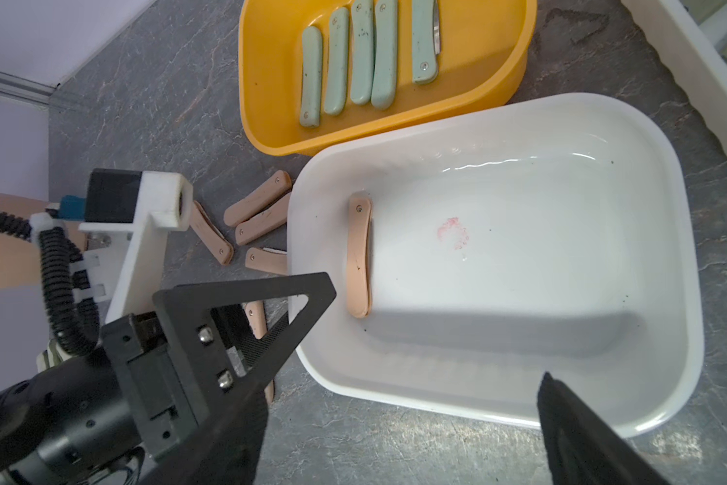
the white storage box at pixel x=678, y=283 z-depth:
159 millimeters.
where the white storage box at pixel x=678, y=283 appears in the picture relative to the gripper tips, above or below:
Above.
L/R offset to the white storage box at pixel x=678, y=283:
135 millimeters right.
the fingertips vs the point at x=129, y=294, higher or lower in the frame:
Lower.
